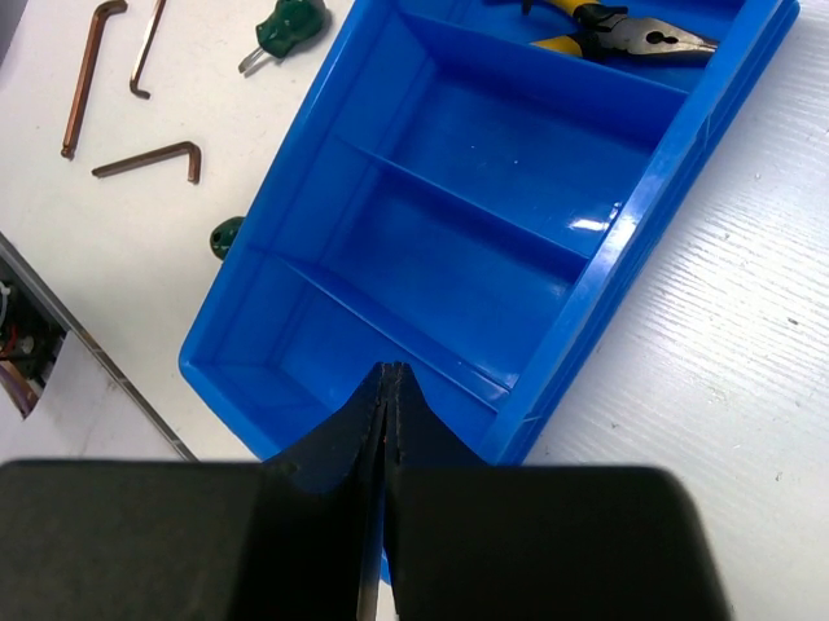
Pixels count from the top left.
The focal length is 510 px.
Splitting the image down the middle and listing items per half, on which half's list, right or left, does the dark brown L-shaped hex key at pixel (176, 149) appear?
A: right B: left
B: left
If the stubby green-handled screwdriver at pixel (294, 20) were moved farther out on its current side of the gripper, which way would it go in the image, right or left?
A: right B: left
B: left
